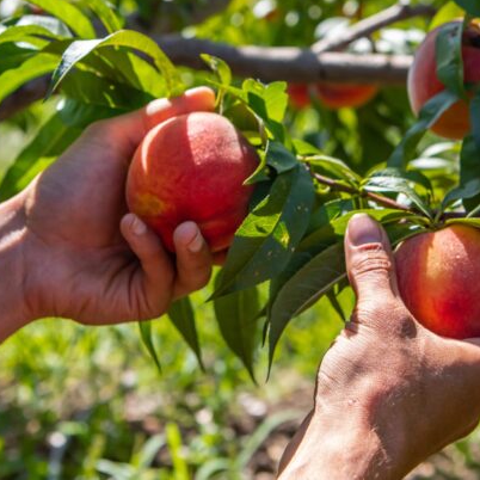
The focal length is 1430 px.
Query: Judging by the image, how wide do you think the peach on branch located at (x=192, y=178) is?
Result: 7.3 centimeters
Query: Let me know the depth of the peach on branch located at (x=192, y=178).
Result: 80.9 centimeters
